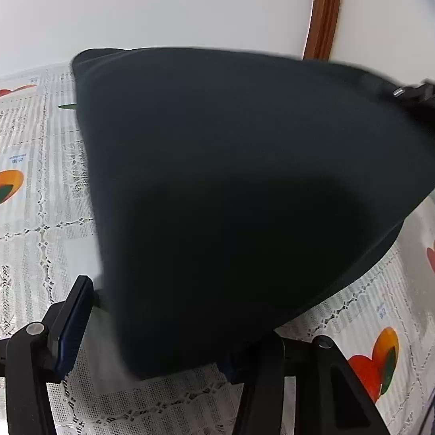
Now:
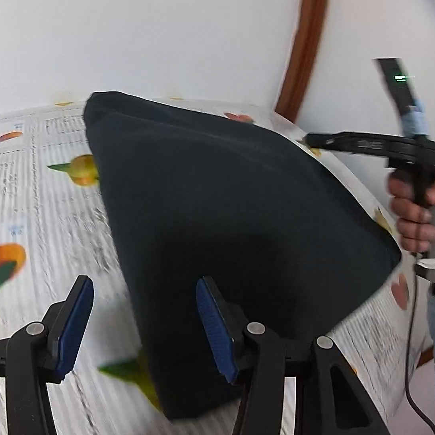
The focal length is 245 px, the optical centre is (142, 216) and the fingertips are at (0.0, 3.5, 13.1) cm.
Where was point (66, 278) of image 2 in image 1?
[61, 198]
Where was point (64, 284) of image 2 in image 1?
[58, 203]
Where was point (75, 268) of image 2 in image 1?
[72, 188]
